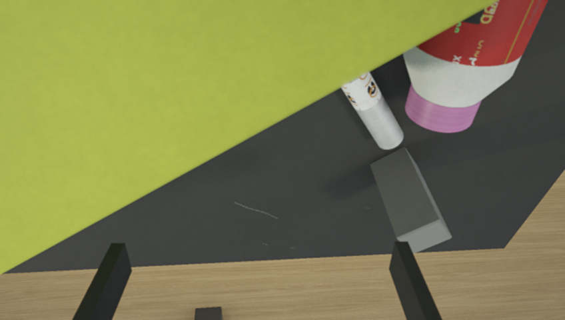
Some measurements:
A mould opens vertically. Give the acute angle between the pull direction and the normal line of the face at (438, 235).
0 degrees
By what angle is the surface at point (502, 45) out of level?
4 degrees
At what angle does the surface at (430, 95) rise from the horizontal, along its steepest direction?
55 degrees
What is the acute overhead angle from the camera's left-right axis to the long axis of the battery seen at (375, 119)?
57 degrees
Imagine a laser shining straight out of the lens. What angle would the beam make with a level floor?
46 degrees
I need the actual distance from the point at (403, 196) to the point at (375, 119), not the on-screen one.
0.04 metres
